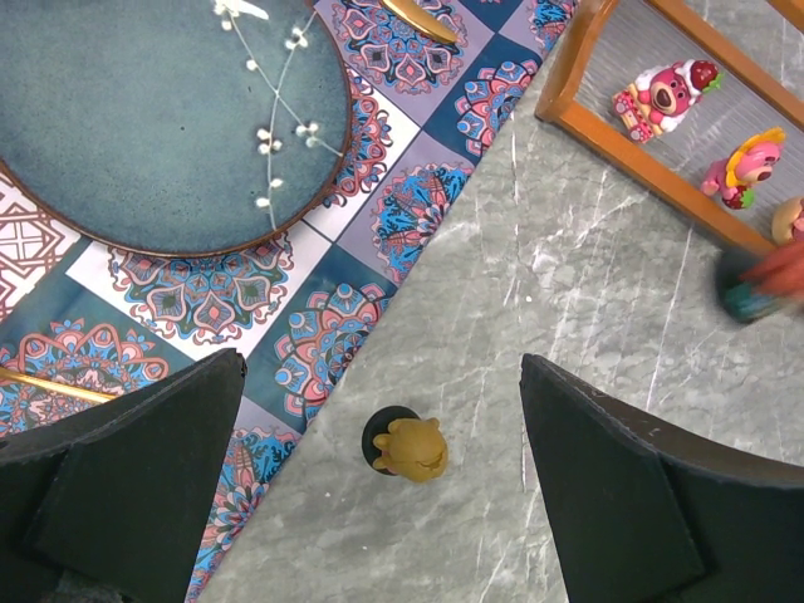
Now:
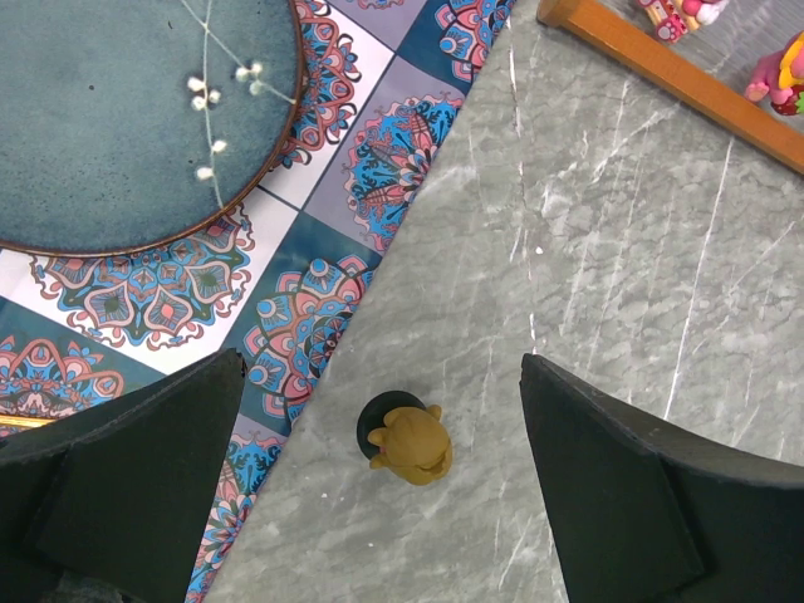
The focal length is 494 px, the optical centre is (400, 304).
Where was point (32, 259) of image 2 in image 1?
[110, 256]
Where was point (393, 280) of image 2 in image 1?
[405, 310]
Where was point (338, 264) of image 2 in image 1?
[361, 290]
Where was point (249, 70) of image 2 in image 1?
[307, 128]
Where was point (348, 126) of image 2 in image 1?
[379, 180]
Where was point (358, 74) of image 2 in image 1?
[390, 141]
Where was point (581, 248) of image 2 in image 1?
[564, 300]
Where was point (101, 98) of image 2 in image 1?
[188, 137]
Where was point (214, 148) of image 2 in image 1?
[272, 184]
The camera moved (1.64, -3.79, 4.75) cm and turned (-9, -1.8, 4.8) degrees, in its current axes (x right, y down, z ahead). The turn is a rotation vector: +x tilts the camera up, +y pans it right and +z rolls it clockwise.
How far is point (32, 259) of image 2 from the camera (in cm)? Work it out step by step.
In image 1: (110, 256)
Lens distortion: small
With the camera's turn undone = (110, 256) rotated by (9, 1.8, -4.8) degrees = (118, 202)
Disparity in x = 118 − 32 = 86 px
Pixels from centre = 118 − 400 = -282 px
Depth = (focal length × move right − pixels from centre × move ahead) ÷ disparity = (494 × 1.64 − (-282) × 4.75) ÷ 86 = (810.16 − (-1339.5)) ÷ 86 = 2149.66 ÷ 86 = 25.0 cm
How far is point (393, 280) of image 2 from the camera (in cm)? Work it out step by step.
In image 1: (405, 310)
Lens distortion: small
With the camera's turn undone = (405, 310) rotated by (9, 1.8, -4.8) degrees = (418, 231)
Disparity in y = 231 − 280 = -49 px
Pixels from centre = 231 − 304 = -73 px
Depth = (focal length × move down − pixels from centre × move ahead) ÷ disparity = (494 × (-3.79) − (-73) × 4.75) ÷ (-49) = (-1872.26 − (-346.75)) ÷ (-49) = -1525.51 ÷ (-49) = 31.1 cm
